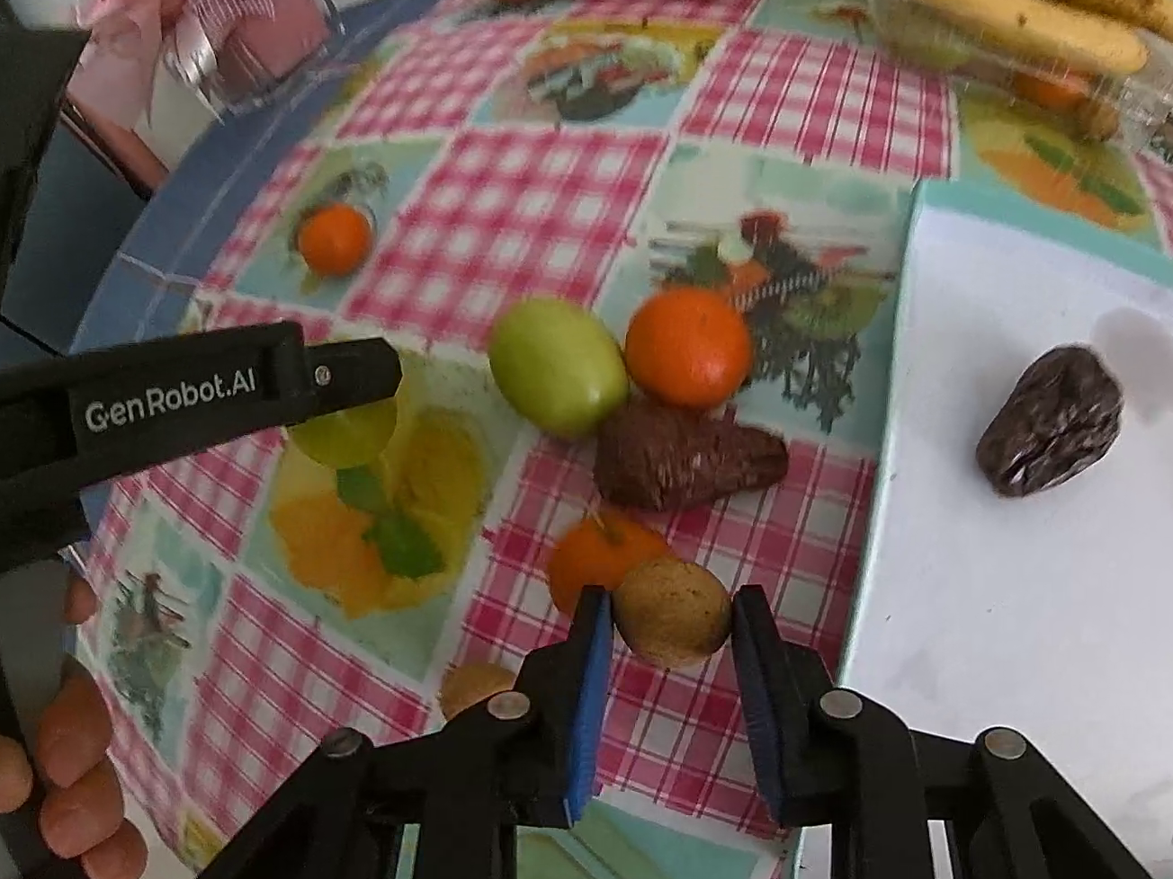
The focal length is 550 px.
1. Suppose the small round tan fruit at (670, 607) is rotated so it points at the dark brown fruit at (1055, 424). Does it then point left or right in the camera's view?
right
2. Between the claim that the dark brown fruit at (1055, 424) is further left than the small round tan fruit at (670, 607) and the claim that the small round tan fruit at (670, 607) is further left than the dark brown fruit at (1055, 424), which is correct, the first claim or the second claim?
the second claim
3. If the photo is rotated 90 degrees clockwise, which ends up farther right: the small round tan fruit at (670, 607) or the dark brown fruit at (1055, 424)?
the dark brown fruit
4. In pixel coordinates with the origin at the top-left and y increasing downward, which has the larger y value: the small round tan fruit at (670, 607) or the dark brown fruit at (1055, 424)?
the small round tan fruit
